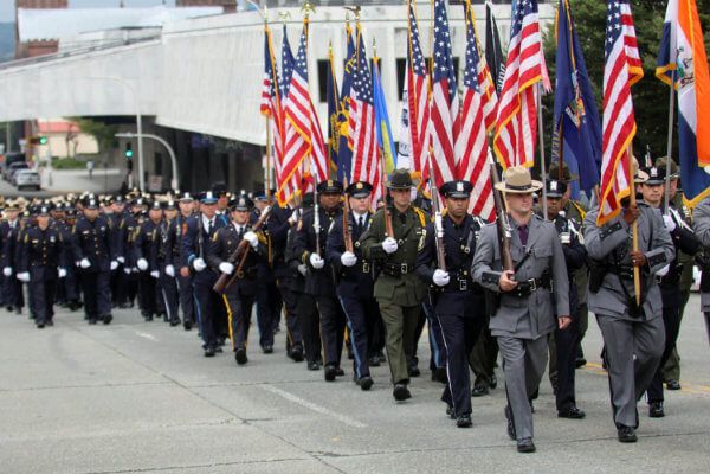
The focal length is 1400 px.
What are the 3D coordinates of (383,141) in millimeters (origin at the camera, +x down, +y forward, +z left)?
(-1194, 17500, -364)

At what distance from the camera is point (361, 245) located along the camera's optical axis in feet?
42.6

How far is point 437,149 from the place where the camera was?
44.3ft

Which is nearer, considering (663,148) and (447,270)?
(447,270)

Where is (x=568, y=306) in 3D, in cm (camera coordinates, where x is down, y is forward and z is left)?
(50, 1015, -155)

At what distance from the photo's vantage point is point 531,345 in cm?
1011

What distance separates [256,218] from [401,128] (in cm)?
228

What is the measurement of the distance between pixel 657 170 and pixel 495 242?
1.98 meters

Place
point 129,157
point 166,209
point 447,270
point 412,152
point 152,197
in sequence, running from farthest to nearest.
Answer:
point 129,157 > point 152,197 > point 166,209 > point 412,152 > point 447,270

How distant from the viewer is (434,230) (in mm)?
11672

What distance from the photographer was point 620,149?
10.7 metres

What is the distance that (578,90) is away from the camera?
44.3 feet

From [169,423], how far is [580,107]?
16.5 feet

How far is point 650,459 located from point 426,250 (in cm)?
310

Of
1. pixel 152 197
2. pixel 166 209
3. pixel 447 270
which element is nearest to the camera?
pixel 447 270

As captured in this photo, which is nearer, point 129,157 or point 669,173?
point 669,173

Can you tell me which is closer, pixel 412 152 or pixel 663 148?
pixel 412 152

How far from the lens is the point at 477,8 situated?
4878 cm

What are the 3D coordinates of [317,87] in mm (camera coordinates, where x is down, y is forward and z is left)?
(-5604, 52250, 1396)

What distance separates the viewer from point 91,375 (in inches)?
600

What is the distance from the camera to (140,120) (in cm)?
6812

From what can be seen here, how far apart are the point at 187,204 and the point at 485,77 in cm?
934

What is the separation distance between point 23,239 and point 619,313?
1610cm
